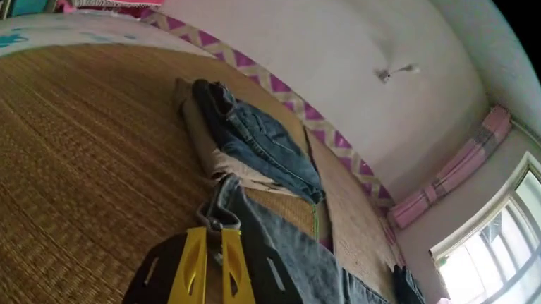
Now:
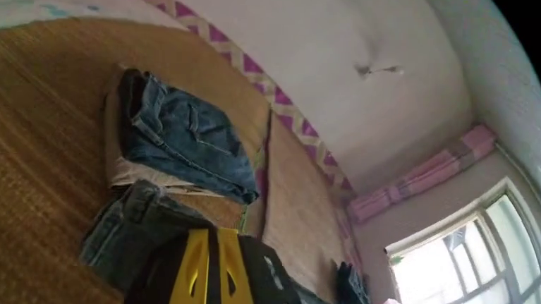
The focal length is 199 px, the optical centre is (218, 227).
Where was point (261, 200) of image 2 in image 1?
[322, 202]
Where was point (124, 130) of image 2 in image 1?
[212, 128]
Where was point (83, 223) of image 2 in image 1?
[188, 207]
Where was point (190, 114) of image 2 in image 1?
[257, 121]
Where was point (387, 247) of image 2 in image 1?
[432, 249]
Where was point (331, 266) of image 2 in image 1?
[386, 269]
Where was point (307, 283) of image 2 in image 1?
[372, 282]
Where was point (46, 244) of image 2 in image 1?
[153, 224]
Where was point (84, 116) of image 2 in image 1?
[164, 118]
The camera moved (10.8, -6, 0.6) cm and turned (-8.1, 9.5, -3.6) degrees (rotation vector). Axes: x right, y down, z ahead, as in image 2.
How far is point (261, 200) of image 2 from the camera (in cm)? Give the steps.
Same point in image 1: (322, 202)
Lens distortion: too large to triangulate
Estimated depth ≈ 64.7 cm
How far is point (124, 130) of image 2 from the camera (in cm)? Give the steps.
Same point in image 1: (212, 128)
Lens distortion: too large to triangulate
Estimated depth ≈ 27.9 cm
